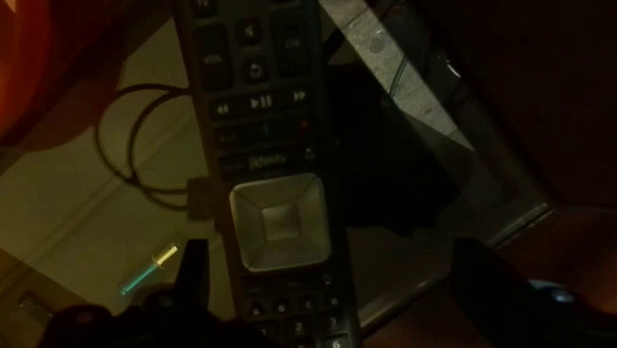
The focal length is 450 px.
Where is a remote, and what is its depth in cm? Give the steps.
Position in the image: (248, 18)
Edge pixels: (209, 170), (333, 155)
Span in pixels = √((333 − 209)² + (170 − 155)²) = 125 px
Actual span ≈ 4.5 cm
Depth = focal length × actual span ÷ span in pixels = 450 × 4.5 ÷ 125 = 16.2 cm
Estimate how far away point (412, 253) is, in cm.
20.1
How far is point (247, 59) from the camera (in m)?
0.156
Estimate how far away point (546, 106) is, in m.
0.177
